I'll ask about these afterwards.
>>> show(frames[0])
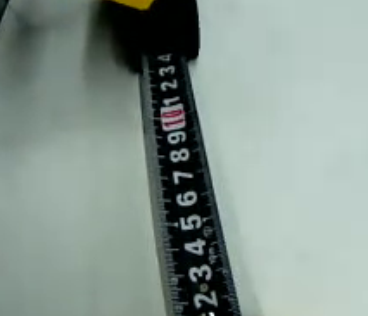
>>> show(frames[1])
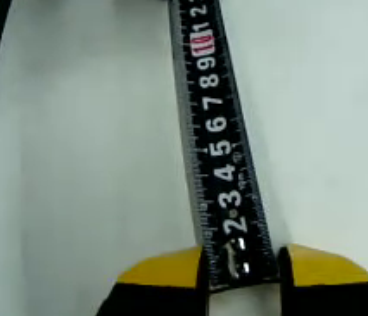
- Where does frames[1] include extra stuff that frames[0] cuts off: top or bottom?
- Bottom.
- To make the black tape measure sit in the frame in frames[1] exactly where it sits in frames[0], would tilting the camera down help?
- No.
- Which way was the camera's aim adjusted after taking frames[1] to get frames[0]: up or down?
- Up.
